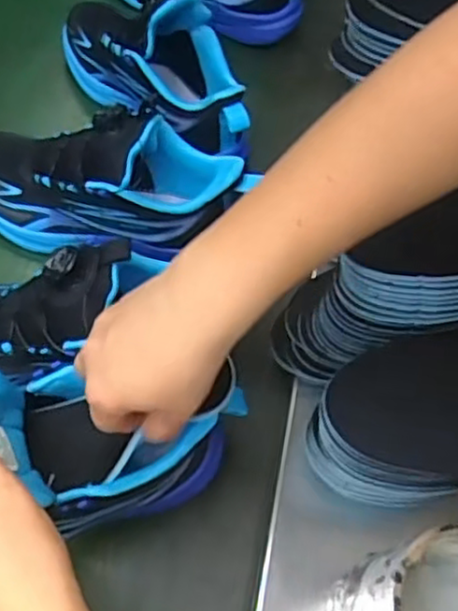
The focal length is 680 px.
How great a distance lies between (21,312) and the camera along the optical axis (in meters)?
0.441

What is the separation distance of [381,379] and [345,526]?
17.5cm

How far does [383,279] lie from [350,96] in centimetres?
13.7

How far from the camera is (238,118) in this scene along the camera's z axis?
52.9 cm

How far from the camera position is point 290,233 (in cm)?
29.5

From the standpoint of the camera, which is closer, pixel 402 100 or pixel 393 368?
pixel 402 100

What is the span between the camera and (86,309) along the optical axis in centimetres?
41.5

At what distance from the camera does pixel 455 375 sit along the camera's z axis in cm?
43.7

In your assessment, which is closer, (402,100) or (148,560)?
(402,100)

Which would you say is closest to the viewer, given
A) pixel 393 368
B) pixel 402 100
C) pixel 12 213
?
pixel 402 100

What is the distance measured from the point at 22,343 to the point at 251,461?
183 mm

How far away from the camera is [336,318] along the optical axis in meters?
0.457

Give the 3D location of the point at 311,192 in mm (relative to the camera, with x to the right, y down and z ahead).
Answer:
(34, -49, 290)

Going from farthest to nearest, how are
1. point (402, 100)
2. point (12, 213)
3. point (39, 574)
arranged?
1. point (12, 213)
2. point (39, 574)
3. point (402, 100)

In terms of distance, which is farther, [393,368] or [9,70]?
[9,70]

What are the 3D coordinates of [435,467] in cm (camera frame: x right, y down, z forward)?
(11.5, 8.9, 42.1)

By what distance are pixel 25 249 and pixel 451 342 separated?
0.333 m

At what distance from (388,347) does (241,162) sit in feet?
0.531

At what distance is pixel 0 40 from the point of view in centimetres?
69.2

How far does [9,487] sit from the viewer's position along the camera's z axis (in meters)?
0.324

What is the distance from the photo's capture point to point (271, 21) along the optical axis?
68.7 centimetres

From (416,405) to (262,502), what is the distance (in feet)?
0.444

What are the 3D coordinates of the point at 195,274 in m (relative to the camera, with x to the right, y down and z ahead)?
(-0.016, -0.015, 0.310)
